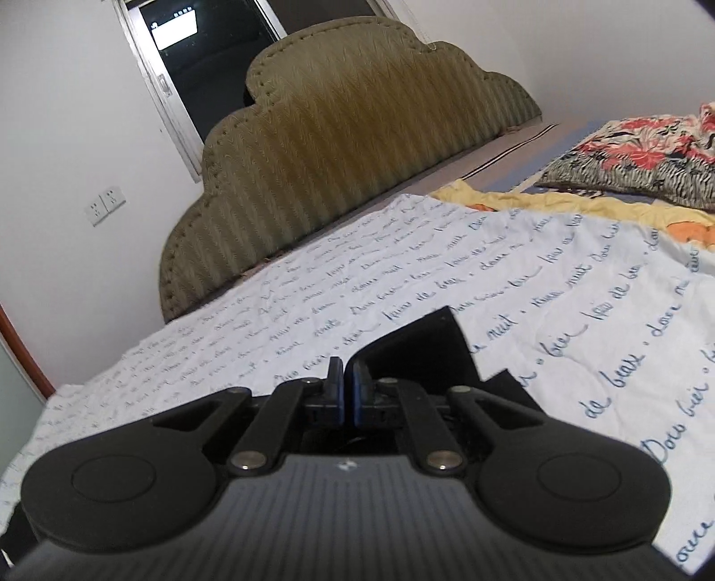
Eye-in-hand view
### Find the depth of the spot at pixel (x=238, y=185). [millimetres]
1113 millimetres

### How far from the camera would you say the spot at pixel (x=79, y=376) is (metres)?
1.07 metres

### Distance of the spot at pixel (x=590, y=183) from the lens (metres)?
0.56 metres

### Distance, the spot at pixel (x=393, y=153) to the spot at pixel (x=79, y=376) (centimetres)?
167 centimetres

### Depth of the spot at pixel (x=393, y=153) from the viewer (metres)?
1.29 metres

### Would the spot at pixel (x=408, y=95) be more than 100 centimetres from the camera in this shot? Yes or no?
Yes

